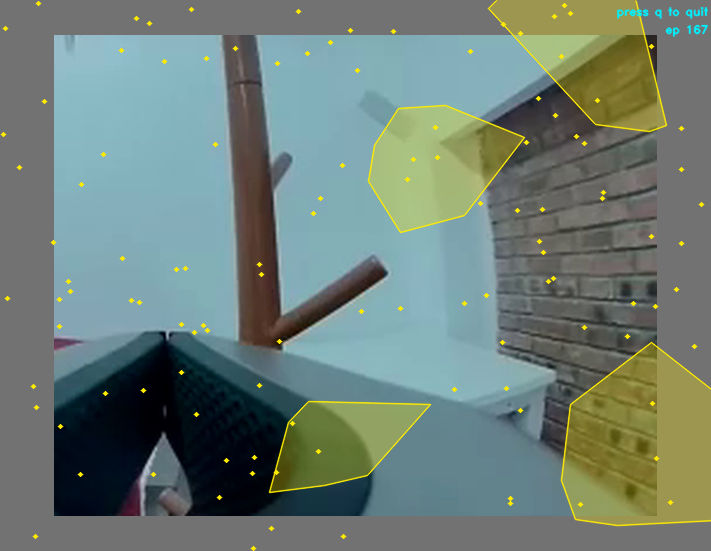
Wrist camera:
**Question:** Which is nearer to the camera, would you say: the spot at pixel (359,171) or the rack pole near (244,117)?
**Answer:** the rack pole near (244,117)

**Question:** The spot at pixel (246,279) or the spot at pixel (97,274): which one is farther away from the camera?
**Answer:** the spot at pixel (97,274)

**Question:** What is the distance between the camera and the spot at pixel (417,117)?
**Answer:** 136.3 centimeters

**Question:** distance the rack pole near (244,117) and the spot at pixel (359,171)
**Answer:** 113.7 centimeters

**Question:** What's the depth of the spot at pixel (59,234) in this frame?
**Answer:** 99.2 centimeters

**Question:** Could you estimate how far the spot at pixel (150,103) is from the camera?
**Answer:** 107.1 centimeters

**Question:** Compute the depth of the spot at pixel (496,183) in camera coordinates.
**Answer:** 131.6 centimeters

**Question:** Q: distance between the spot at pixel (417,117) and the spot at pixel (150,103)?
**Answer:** 103.9 centimeters

